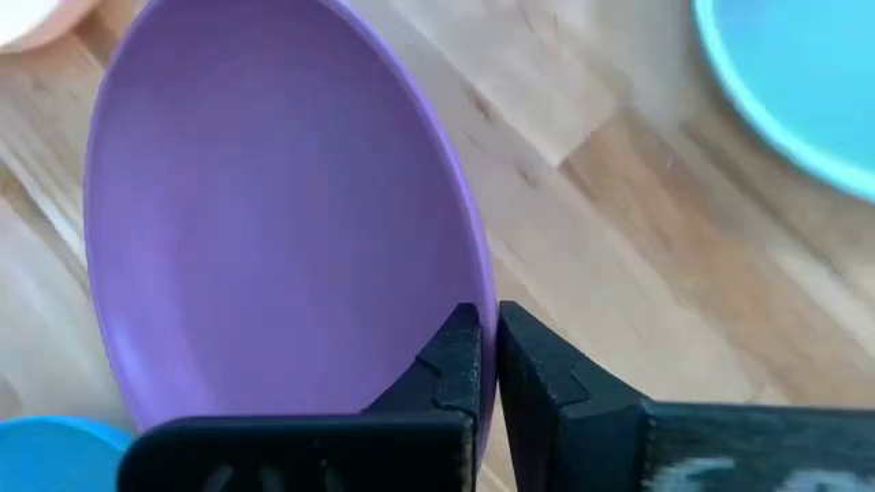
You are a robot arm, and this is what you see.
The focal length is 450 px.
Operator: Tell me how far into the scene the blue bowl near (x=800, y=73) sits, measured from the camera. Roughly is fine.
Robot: around 162 mm
